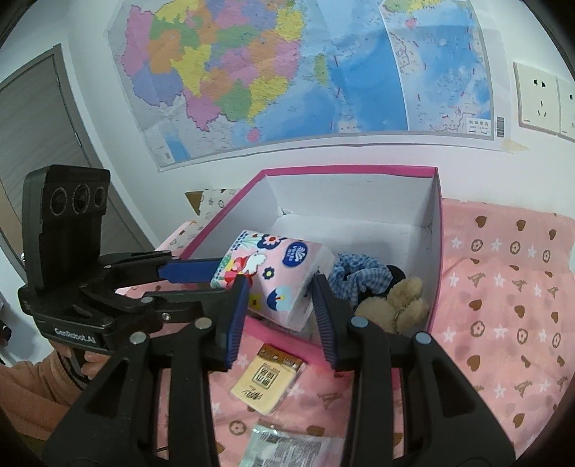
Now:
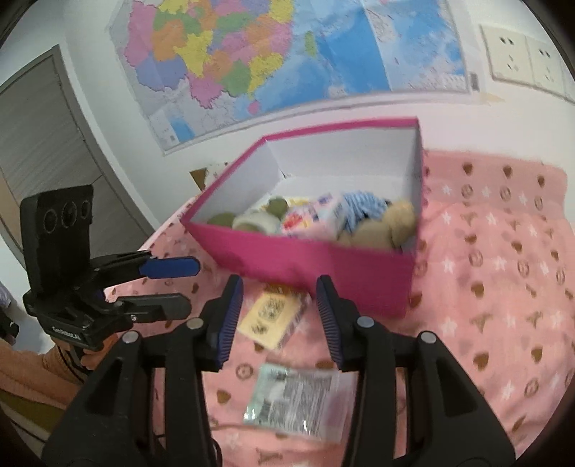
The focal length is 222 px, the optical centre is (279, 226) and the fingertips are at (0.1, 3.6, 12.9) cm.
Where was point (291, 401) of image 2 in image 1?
[282, 461]
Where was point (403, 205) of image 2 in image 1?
[412, 285]
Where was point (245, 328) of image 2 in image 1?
[238, 392]
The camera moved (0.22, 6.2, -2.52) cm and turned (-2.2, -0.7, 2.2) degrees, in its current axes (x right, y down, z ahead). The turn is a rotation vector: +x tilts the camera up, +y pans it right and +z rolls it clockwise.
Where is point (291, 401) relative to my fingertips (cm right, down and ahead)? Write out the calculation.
Same point in image 1: (282, 461)
Lens distortion: too large to triangulate
Depth ≈ 15.1 cm
Right of the camera ≈ 1.1 cm
Down from the camera ≈ 15.6 cm
From the fingertips = (right, down, depth) - fingertips = (1.1, 15.6, 15.1) - (0.1, 3.6, 12.9) = (1.0, 12.0, 2.2) cm
Between the fingers? no
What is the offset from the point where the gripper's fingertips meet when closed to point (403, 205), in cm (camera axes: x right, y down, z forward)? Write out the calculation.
Same point in image 1: (412, 285)
Lens distortion: too large to triangulate
Depth ≈ 19.2 cm
Right of the camera ≈ 12.1 cm
Down from the camera ≈ -2.0 cm
From the fingertips = (right, down, depth) - fingertips = (12.1, -2.0, 19.2) - (0.1, 3.6, 12.9) = (12.0, -5.6, 6.3) cm
Between the fingers? no
